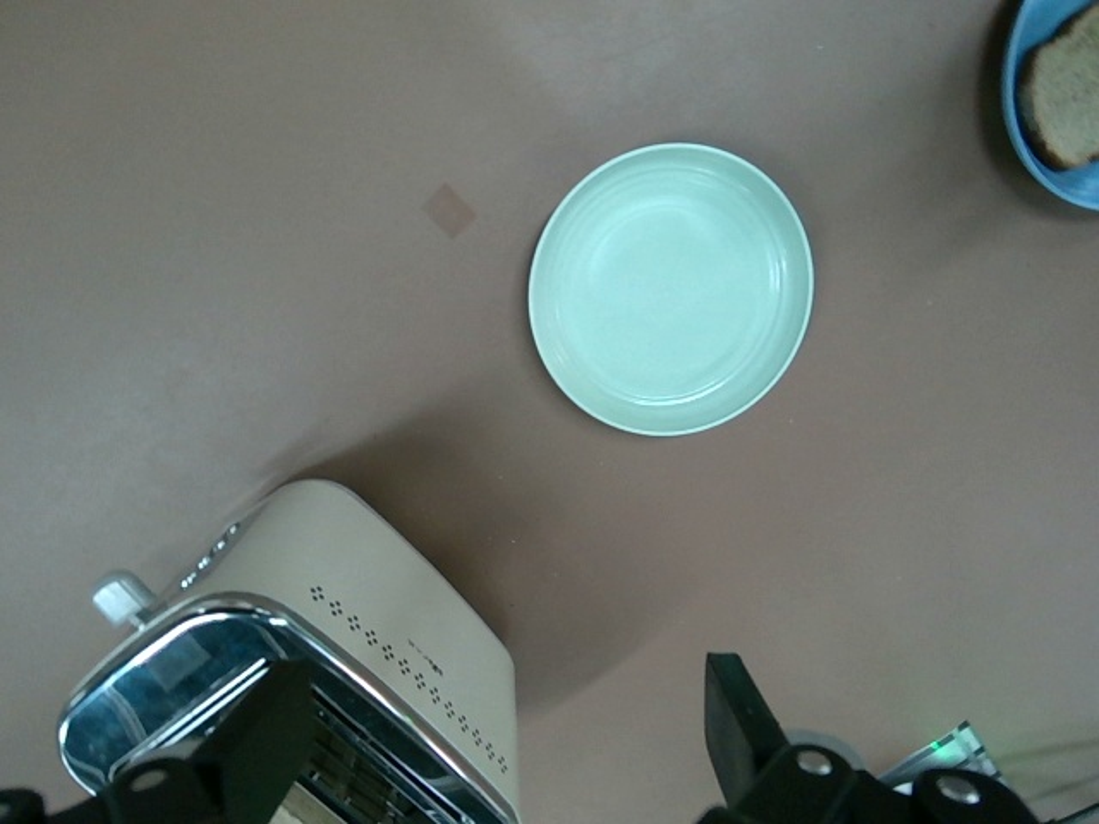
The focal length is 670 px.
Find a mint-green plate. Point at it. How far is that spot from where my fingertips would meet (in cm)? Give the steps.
Where the fingertips would meet: pixel (513, 670), depth ≈ 16.4 cm
Mint-green plate: pixel (673, 266), depth ≈ 47.1 cm
Ahead = object depth - fingertip depth = 47.1 - 16.4 = 30.7 cm
Right of the fingertips ≈ 9.4 cm
Down from the fingertips ≈ -17.0 cm
Straight-line distance = √(ahead² + right² + down²) = √(30.7² + 9.4² + (-17.0)²) = 36.3 cm
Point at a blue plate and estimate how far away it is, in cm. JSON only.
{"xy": [1074, 193], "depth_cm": 47.4}
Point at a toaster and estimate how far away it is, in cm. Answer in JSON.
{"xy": [311, 582], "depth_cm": 36.4}
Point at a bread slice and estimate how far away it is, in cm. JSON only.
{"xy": [1058, 81], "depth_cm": 44.7}
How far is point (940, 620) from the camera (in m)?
0.588
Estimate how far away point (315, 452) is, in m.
0.489
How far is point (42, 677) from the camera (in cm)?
51.8
